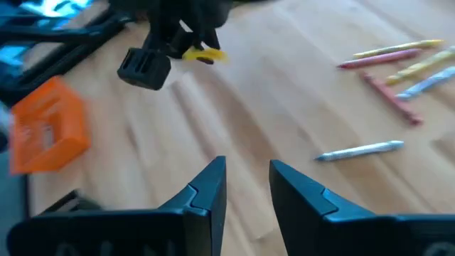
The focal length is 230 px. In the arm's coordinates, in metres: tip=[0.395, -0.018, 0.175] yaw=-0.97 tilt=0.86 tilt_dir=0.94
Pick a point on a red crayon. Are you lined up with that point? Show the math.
Red crayon: at (405, 54)
Spot straight below the gripper: (297, 207)
Error right in the picture ≈ 0.151 m
Error up in the picture ≈ 0.171 m
Picture right, in the arm's axes = (cos(yaw), sin(yaw)) = (cos(-0.97), sin(-0.97)) = (0.565, -0.825)
Picture up, in the arm's axes = (-sin(yaw), cos(yaw)) = (0.825, 0.565)
Move = error right × picture right + error up × picture up = 0.151 × (0.565, -0.825) + 0.171 × (0.825, 0.565) = (0.226, -0.028) m
Target = tip + move = (0.395, -0.018) + (0.226, -0.028) = (0.621, -0.046) m
Length of the move = √(0.226² + (-0.028)²) = 0.228 m
Lined up (within 0.02 m)? 0.228 ≥ 0.02, so no
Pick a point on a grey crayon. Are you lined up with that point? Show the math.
Grey crayon: at (382, 146)
Spot straight below the gripper: (297, 207)
Error right in the picture ≈ 0.100 m
Error up in the picture ≈ 0.059 m
Picture right, in the arm's axes = (cos(yaw), sin(yaw)) = (cos(-0.97), sin(-0.97)) = (0.565, -0.825)
Picture up, in the arm's axes = (-sin(yaw), cos(yaw)) = (0.825, 0.565)
Move = error right × picture right + error up × picture up = 0.100 × (0.565, -0.825) + 0.059 × (0.825, 0.565) = (0.105, -0.049) m
Target = tip + move = (0.395, -0.018) + (0.105, -0.049) = (0.500, -0.067) m
Length of the move = √(0.105² + (-0.049)²) = 0.116 m
Lined up (within 0.02 m)? 0.116 ≥ 0.02, so no
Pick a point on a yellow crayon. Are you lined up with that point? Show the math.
Yellow crayon: at (425, 43)
Spot straight below the gripper: (297, 207)
Error right in the picture ≈ 0.174 m
Error up in the picture ≈ 0.181 m
Picture right, in the arm's axes = (cos(yaw), sin(yaw)) = (cos(-0.97), sin(-0.97)) = (0.565, -0.825)
Picture up, in the arm's axes = (-sin(yaw), cos(yaw)) = (0.825, 0.565)
Move = error right × picture right + error up × picture up = 0.174 × (0.565, -0.825) + 0.181 × (0.825, 0.565) = (0.248, -0.041) m
Target = tip + move = (0.395, -0.018) + (0.248, -0.041) = (0.643, -0.059) m
Length of the move = √(0.248² + (-0.041)²) = 0.251 m
Lined up (within 0.02 m)? 0.251 ≥ 0.02, so no
